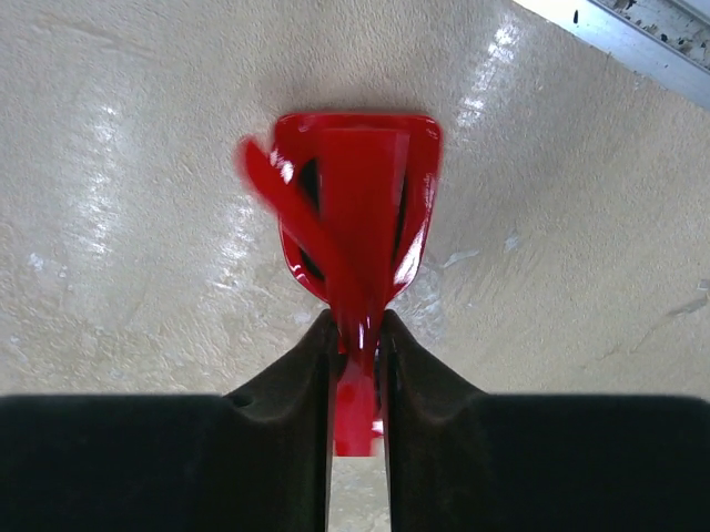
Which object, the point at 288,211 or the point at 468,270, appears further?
the point at 468,270

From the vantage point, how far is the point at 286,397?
76mm

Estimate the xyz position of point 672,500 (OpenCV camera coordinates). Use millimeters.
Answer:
(21, 16, 30)

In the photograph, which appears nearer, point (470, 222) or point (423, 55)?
point (423, 55)

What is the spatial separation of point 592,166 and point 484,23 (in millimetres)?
53

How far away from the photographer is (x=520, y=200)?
13.1 cm

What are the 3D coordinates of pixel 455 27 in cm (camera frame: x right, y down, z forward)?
(2.2, -5.7, 10.0)

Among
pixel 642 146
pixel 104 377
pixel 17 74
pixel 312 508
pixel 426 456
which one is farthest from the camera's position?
pixel 104 377

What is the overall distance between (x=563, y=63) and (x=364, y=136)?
5.3cm

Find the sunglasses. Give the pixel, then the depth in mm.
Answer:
(355, 211), 111 mm

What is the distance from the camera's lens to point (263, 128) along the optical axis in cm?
11.3

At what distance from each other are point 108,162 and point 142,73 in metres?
0.03

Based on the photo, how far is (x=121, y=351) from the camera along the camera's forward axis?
16.5 cm

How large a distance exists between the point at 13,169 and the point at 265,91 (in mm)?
73

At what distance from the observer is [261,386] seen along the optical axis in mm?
82

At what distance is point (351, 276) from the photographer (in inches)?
4.72

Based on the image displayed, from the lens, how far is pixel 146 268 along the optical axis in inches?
5.53

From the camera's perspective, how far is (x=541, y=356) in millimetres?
180
